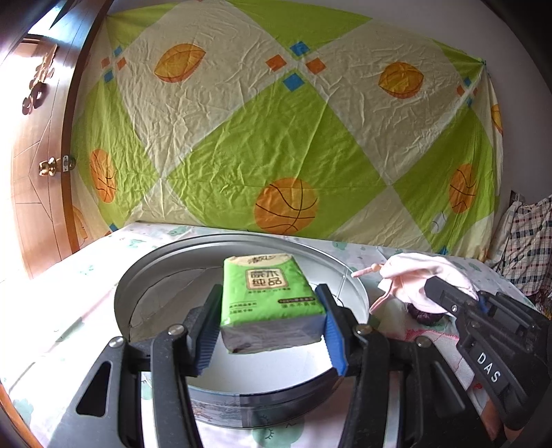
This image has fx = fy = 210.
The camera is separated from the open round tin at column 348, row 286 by 24.5 centimetres.
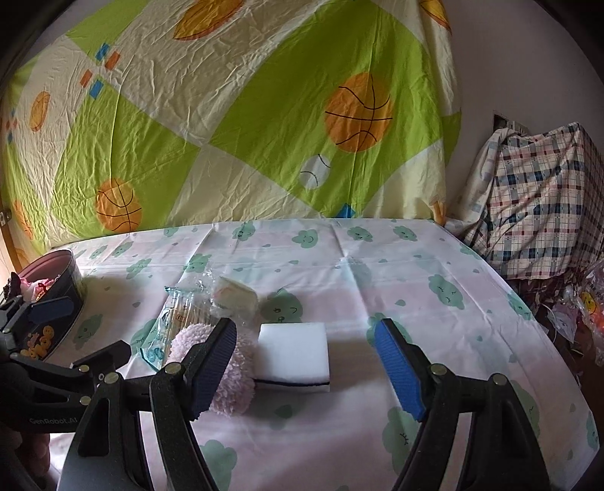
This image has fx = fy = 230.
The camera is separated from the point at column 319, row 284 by 28.2 centimetres.
